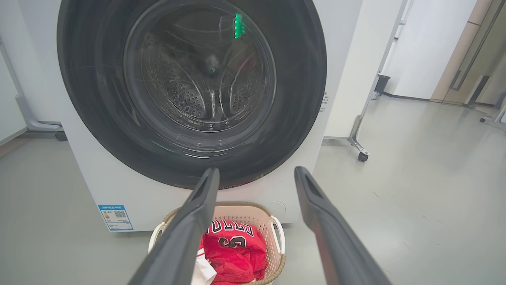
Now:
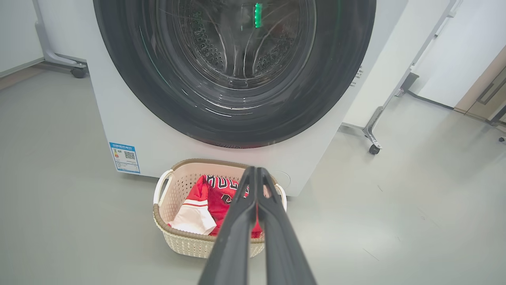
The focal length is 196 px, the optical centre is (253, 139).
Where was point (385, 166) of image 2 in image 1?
[377, 171]
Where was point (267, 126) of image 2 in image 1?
[250, 163]
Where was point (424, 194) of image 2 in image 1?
[420, 191]
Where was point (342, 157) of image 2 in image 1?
[334, 171]
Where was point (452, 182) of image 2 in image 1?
[444, 173]
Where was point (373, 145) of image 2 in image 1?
[361, 153]
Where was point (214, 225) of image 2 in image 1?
[214, 272]
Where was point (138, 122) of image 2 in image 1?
[124, 181]
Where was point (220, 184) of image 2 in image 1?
[214, 228]
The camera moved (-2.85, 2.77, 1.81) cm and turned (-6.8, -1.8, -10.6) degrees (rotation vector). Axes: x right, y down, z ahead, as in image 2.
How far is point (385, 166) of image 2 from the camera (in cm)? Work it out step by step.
Match in image 1: (377, 171)
Lens distortion: small
Without the rotation = (377, 171) rotated by (6.8, 1.8, 10.6) degrees = (377, 171)
Disparity in x = 377 - 385 = -8 px, too small to triangulate
Depth by eye ≈ 98.0 cm
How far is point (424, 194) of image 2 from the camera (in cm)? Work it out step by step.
Match in image 1: (420, 191)
Lens distortion: small
Without the rotation = (420, 191) rotated by (6.8, 1.8, 10.6) degrees = (415, 198)
Disparity in x = 415 - 424 = -9 px, too small to triangulate
Depth by eye ≈ 87.4 cm
